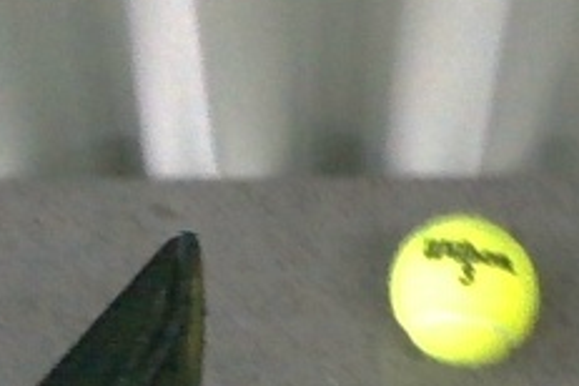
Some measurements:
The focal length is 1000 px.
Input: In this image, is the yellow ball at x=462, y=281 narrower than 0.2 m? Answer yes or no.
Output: Yes
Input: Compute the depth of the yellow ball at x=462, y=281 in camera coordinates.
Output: 0.457 m
